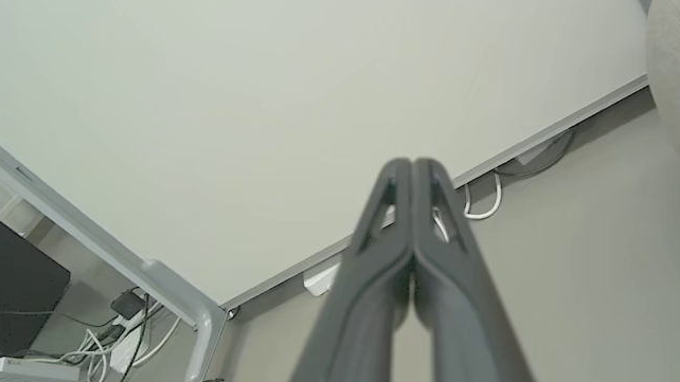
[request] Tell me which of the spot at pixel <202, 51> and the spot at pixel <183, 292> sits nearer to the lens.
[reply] The spot at pixel <202, 51>.
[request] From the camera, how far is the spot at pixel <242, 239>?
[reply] 98.5 cm.
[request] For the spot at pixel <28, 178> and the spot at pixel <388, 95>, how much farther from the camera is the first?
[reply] 16.2 cm.
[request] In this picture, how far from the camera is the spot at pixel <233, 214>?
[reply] 94.8 cm.
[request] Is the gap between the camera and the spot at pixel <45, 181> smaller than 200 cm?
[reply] Yes.
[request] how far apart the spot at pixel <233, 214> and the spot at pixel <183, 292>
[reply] 22.4 cm.
